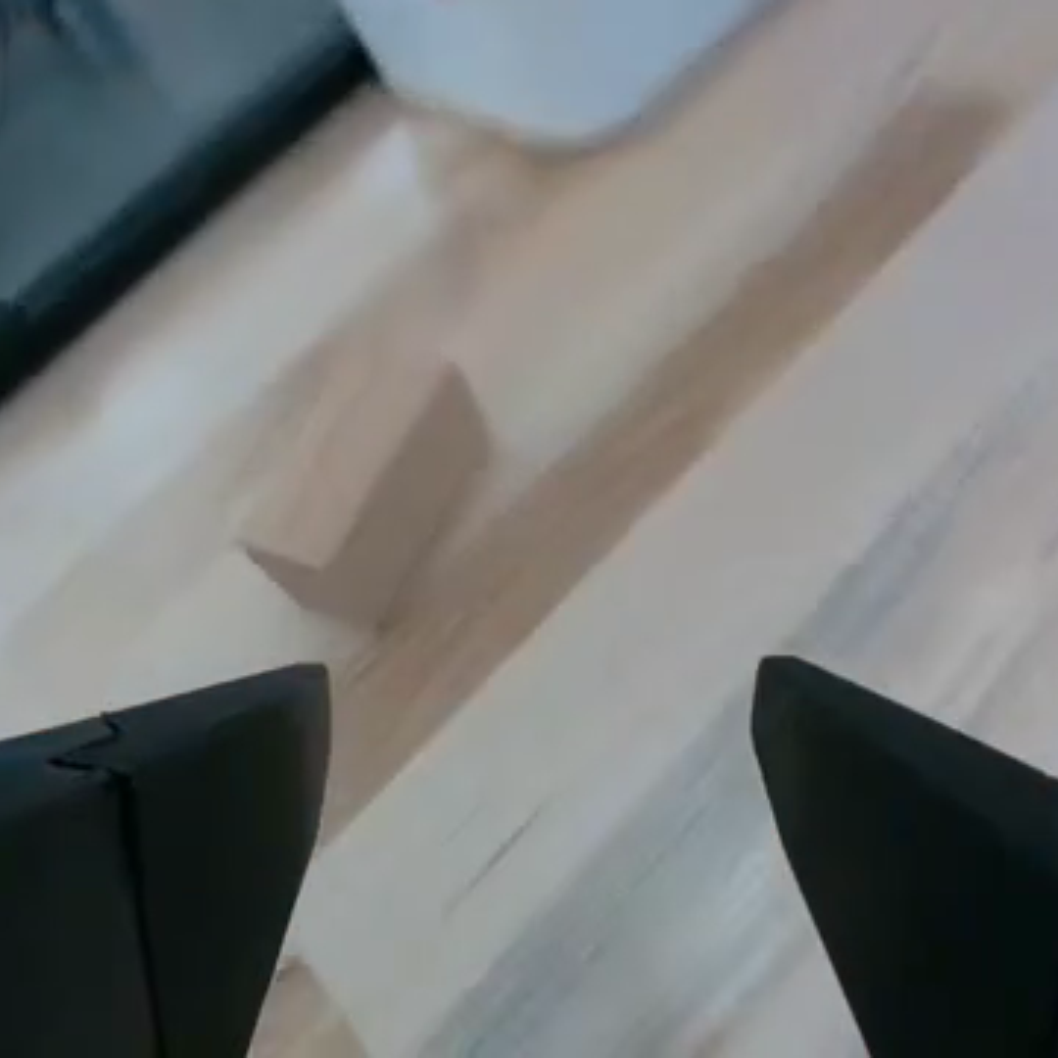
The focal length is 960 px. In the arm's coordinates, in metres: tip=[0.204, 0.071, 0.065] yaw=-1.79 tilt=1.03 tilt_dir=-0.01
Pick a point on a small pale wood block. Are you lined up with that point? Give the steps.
Small pale wood block: at (377, 468)
Going straight down, the gripper lands at: (656, 906)
Error right in the image: about -0.049 m
Error up in the image: about 0.098 m
Image right, in the arm's axes = (cos(yaw), sin(yaw)) = (cos(-1.79), sin(-1.79)) = (-0.217, -0.976)
Image up, in the arm's axes = (-sin(yaw), cos(yaw)) = (0.976, -0.217)
Move = error right * image right + error up * image up = -0.049 * (-0.217, -0.976) + 0.098 * (0.976, -0.217) = (0.106, 0.027) m
Target = tip + move = (0.204, 0.071) + (0.106, 0.027) = (0.310, 0.098) m
Length of the move = sqrt(0.106^2 + 0.027^2) = 0.109 m
Lined up (within 0.02 m)? 0.109 >= 0.02, so no
